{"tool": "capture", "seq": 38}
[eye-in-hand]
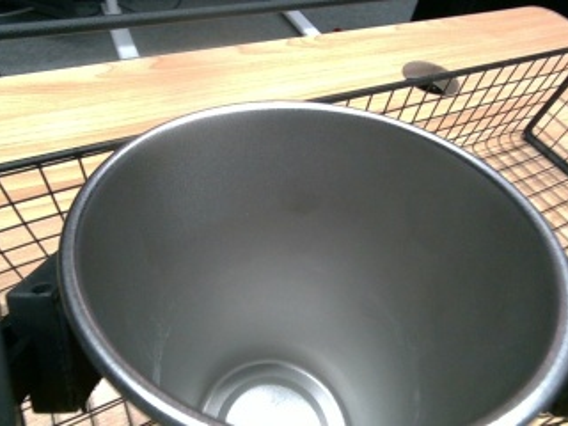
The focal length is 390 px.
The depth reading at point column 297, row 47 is 13.2 inches.
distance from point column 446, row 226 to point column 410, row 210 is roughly 0.4 inches
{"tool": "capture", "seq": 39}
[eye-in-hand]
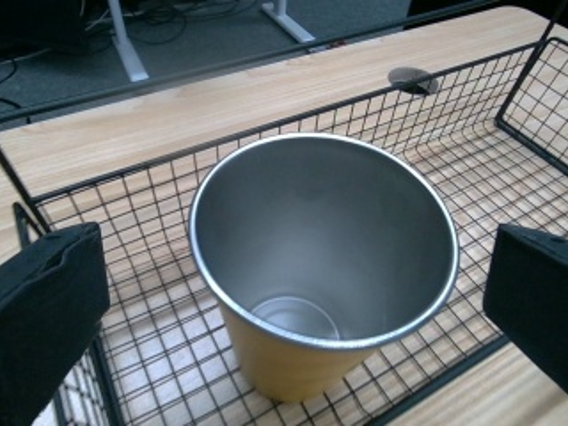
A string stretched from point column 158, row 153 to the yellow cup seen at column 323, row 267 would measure 6.8 inches.
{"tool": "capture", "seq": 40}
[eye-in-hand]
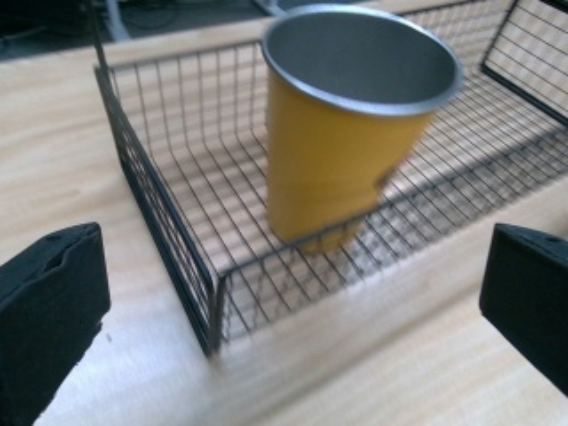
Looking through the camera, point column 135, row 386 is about 6.9 inches away.
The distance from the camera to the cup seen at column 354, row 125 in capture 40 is 5.8 inches.
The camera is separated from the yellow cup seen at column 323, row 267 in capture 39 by 7.9 inches.
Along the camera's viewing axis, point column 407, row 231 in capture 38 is 3.9 inches out.
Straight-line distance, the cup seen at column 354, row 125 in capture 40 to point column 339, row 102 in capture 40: 0.4 inches.
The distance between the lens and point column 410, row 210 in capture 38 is 3.8 inches.
